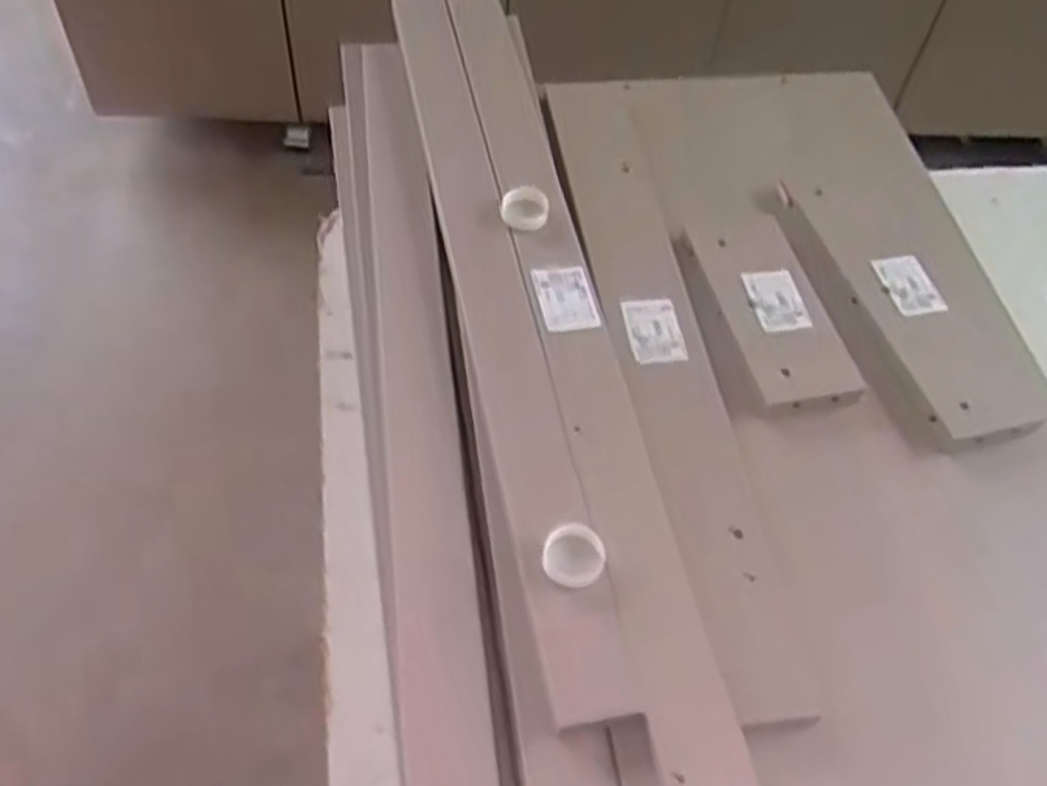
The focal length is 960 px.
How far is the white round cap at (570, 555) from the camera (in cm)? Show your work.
Edges: (574, 522), (574, 589)
Actual size ≈ 4.1 cm
Apparent size = 589 - 522 = 67 px
Depth = focal length · actual size / apparent size = 960 · 4.1 / 67 = 58.7 cm
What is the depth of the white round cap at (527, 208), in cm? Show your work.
Edges: (499, 207), (549, 207)
Actual size ≈ 4.0 cm
Apparent size = 549 - 499 = 50 px
Depth = focal length · actual size / apparent size = 960 · 4.0 / 50 = 76.8 cm
